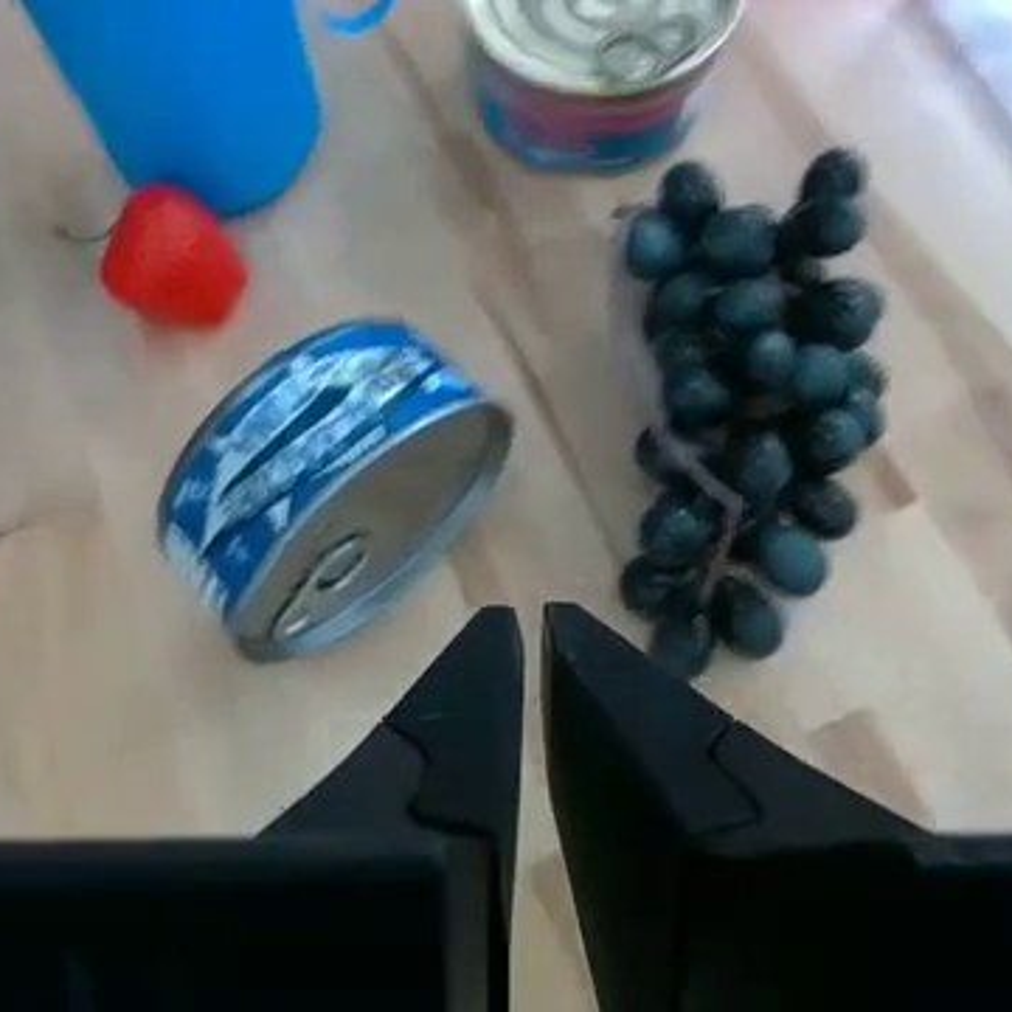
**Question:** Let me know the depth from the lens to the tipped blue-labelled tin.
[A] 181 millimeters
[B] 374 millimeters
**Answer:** [A] 181 millimeters

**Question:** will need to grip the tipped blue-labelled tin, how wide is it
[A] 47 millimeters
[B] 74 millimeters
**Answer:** [B] 74 millimeters

